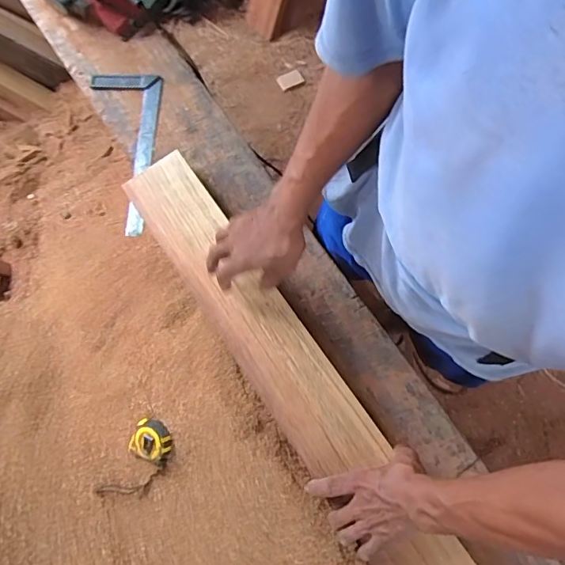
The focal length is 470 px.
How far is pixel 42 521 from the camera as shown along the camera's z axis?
73.8cm

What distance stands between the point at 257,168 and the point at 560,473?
605 millimetres

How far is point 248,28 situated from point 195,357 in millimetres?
1232

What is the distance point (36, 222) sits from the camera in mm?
1114

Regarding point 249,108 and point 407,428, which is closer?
point 407,428

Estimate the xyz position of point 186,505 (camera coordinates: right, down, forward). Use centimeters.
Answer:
(-15.7, 36.4, 76.7)

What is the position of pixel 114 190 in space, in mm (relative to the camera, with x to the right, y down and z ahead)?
(-398, -218, 1113)

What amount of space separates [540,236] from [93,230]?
0.97m

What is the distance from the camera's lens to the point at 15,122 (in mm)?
1276

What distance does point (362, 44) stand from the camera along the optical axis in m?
0.37

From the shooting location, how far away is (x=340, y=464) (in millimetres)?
615

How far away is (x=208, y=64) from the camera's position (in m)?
1.46

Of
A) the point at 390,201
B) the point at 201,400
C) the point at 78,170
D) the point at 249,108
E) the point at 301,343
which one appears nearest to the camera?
the point at 390,201

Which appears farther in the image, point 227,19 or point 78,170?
point 227,19

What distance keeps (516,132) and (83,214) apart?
103.9 centimetres

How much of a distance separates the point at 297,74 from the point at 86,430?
3.912 ft

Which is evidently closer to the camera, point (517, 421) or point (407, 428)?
point (407, 428)

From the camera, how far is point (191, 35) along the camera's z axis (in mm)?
1505

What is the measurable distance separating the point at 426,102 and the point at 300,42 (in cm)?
140.3

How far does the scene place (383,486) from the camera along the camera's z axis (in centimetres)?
55.2

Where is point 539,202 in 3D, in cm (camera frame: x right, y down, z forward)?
(13.2, -4.1, 24.2)

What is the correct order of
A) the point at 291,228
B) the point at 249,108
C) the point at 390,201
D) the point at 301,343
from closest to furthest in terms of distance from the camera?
the point at 390,201 < the point at 291,228 < the point at 301,343 < the point at 249,108

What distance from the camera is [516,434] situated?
1.25m
